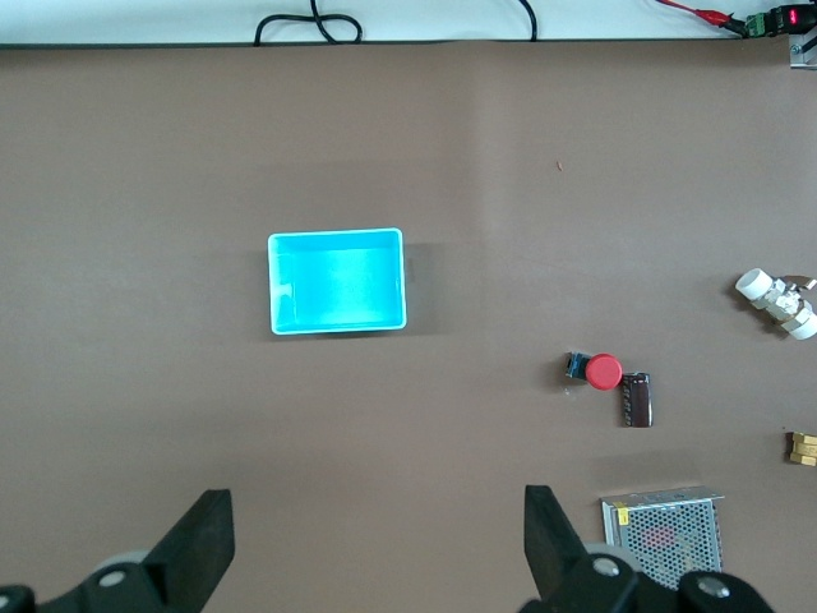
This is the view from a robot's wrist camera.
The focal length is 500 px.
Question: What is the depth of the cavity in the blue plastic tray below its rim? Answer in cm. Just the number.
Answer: 7

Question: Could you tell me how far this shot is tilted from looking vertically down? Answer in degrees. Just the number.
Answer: 2

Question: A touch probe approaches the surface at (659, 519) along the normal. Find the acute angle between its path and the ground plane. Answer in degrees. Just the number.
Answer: 83

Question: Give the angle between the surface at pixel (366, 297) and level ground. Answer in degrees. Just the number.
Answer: 1

